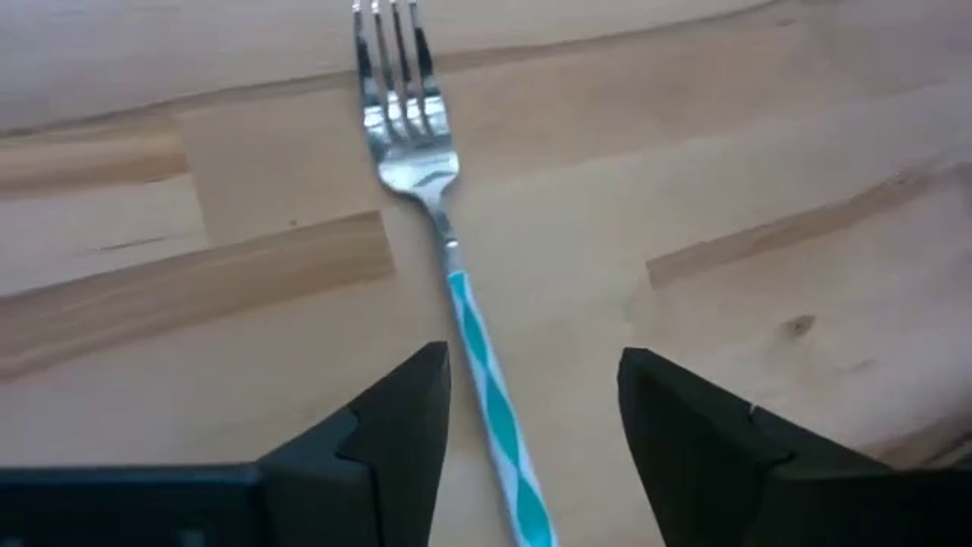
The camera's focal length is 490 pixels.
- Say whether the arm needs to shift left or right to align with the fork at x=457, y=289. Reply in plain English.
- Relative to my fingers, the fork at x=457, y=289 is on my left.
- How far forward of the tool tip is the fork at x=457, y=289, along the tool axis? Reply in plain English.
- Along the gripper's pointing direction, the fork at x=457, y=289 lies ahead of the fingertips by 2.5in.
